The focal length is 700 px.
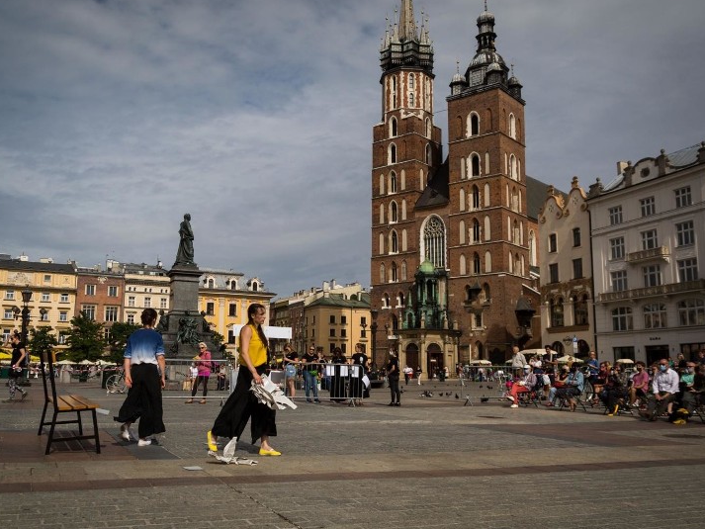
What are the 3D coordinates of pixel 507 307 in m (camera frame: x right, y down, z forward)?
(14.45, 3.95, 65.30)

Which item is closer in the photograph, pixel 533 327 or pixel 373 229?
pixel 533 327

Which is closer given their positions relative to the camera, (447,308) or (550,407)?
(550,407)

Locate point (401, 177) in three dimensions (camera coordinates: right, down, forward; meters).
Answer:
(5.37, -9.44, 75.84)

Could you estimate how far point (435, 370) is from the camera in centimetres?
6454

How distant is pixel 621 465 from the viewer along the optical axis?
8482mm

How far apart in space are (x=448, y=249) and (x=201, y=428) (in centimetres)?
6047

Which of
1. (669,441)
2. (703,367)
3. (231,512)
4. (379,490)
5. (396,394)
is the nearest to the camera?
(231,512)

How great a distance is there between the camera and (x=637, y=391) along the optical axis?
18.6 meters

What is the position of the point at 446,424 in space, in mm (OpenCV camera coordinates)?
(1863, 3176, 13923)

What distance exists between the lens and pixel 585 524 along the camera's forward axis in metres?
5.21

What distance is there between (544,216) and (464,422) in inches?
1583

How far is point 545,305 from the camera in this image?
169 feet

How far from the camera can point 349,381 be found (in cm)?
2061

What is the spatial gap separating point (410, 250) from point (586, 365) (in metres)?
50.4

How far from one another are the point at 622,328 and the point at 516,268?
23.3m

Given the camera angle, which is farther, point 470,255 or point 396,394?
point 470,255

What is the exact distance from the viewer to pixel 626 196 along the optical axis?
147 feet

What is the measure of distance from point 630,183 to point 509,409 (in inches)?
1158

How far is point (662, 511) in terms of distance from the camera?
5718mm

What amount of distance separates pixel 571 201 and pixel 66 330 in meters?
51.7

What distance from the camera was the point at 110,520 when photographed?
489cm

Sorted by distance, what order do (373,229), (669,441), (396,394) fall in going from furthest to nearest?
1. (373,229)
2. (396,394)
3. (669,441)
